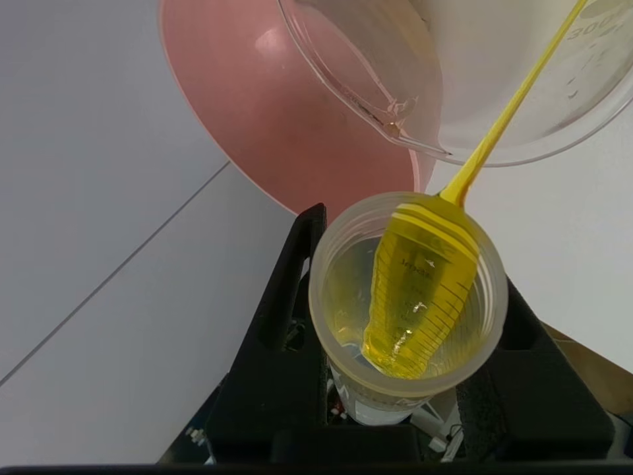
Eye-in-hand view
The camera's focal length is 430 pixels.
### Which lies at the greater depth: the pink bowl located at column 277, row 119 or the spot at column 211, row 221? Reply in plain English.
Farther: the spot at column 211, row 221

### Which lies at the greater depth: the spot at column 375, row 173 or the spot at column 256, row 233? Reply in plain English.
Farther: the spot at column 256, row 233

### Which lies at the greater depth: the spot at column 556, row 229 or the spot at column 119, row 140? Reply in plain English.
Farther: the spot at column 119, row 140

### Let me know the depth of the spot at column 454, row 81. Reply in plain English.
22.2 cm, roughly.

